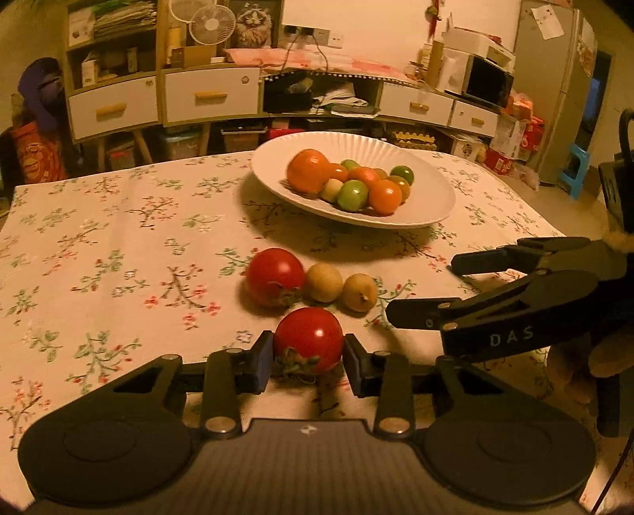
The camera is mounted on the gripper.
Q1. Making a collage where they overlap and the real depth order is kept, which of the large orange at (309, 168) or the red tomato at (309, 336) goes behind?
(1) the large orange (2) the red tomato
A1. 1

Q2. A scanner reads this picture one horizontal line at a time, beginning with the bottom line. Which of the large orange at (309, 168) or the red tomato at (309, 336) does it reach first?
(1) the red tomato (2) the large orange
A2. 1

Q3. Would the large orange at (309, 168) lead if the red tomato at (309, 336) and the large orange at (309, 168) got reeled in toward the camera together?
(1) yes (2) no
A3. 2

